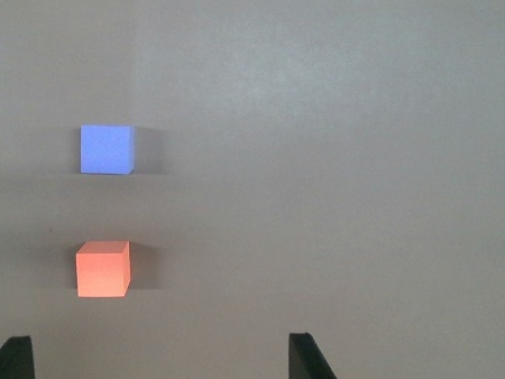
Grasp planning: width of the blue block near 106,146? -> 6.5 cm
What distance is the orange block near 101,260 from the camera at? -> 56.9 cm
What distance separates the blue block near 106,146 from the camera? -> 54.3 cm
